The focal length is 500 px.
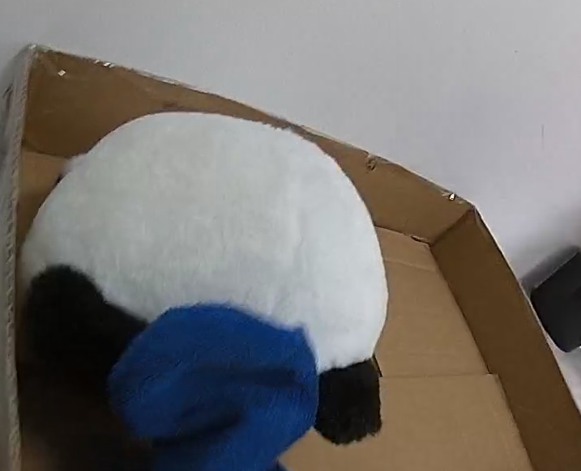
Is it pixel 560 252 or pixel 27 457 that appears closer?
pixel 27 457

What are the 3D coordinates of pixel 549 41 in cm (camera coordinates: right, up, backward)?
(21.9, 17.9, -36.6)

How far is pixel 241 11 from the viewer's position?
290 mm

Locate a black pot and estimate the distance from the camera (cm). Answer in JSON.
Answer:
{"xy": [578, 302], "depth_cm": 62.1}

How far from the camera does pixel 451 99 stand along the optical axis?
1.303 feet

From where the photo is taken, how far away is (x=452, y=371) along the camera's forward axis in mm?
399

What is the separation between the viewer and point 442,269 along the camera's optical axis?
1.649 ft

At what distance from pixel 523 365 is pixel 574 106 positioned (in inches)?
10.38

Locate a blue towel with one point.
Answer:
(222,449)

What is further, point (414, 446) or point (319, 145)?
point (319, 145)

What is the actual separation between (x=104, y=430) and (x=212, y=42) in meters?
0.238

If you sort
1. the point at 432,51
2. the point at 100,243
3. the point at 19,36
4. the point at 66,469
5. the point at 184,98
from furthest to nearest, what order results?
the point at 432,51 > the point at 184,98 > the point at 19,36 > the point at 66,469 > the point at 100,243

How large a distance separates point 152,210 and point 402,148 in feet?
1.038

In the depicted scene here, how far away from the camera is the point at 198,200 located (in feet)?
0.517

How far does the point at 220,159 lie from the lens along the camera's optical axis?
16.8 centimetres

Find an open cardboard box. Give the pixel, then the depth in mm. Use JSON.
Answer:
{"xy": [489, 417], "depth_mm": 384}

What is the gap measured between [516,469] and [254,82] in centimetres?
37.1

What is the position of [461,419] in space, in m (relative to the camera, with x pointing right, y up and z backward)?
(0.139, -0.140, -0.362)

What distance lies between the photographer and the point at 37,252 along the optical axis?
0.149m

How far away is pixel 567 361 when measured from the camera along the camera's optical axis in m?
0.632
